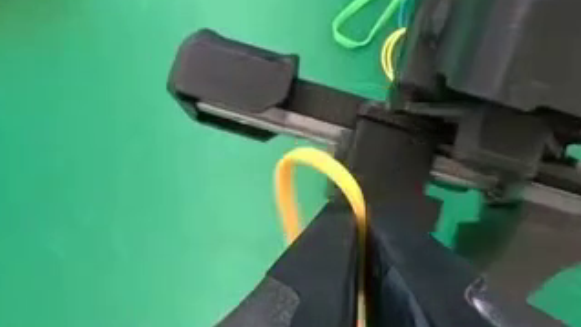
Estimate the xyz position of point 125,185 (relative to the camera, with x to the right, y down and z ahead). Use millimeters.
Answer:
(-104, 13, 378)

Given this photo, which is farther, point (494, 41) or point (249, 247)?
point (249, 247)

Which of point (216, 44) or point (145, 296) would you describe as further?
point (145, 296)

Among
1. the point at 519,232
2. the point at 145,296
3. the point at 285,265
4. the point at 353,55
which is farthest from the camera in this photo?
the point at 353,55

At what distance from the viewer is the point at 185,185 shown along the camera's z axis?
374 mm

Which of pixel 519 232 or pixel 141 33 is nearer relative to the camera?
pixel 519 232

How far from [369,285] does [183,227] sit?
0.286m

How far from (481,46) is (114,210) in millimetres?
294

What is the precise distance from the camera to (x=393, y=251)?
0.084 meters

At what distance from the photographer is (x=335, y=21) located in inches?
15.71

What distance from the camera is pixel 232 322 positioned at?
0.213ft

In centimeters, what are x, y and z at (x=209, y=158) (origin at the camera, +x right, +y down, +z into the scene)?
(-5.2, -0.4, 37.8)

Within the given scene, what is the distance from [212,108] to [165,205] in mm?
218

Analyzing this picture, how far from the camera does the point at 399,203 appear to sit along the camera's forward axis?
6.54 inches

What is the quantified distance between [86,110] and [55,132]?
24 millimetres

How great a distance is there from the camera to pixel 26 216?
37.8 centimetres

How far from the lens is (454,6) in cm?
15.3

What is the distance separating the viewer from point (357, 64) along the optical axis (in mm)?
388

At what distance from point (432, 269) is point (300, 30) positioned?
1.117 ft

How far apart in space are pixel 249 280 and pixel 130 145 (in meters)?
0.118

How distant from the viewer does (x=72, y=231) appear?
0.372 m

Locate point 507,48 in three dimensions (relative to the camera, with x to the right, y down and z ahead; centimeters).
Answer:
(4.5, -2.4, 12.2)

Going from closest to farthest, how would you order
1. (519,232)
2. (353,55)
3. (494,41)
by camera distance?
1. (494,41)
2. (519,232)
3. (353,55)
